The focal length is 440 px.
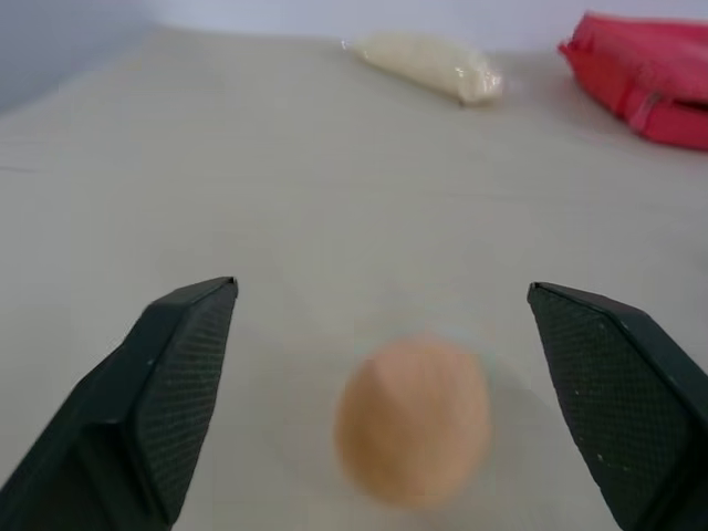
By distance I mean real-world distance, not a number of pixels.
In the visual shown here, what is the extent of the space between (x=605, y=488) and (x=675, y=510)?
0.013 metres

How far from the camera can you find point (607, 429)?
0.234 ft

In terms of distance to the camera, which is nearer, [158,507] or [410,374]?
[158,507]

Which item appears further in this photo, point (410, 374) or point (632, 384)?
point (410, 374)

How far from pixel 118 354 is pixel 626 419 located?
0.078 metres

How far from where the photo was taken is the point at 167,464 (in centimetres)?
6.5

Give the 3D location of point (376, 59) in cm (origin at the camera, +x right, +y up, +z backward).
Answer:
(2.7, 24.7, -51.6)

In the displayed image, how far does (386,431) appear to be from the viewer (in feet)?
0.383

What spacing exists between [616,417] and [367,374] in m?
0.071

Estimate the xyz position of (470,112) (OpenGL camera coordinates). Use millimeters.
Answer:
(108, 143, -401)

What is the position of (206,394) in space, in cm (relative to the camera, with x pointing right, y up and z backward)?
(-2.7, -2.3, -7.9)

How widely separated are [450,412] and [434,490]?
20mm

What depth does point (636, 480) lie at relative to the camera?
6.4 cm

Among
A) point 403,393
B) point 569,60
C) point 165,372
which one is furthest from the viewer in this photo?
point 569,60

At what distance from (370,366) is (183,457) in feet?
0.227

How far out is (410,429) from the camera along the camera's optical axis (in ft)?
0.376

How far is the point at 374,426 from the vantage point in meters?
0.119

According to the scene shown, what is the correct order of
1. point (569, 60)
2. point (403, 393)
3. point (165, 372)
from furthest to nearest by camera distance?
point (569, 60) > point (403, 393) > point (165, 372)

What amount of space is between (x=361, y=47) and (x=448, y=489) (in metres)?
0.562

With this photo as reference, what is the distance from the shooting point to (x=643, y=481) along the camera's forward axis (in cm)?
6.3

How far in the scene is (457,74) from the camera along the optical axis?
1.425 ft

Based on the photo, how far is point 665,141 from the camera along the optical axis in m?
0.364
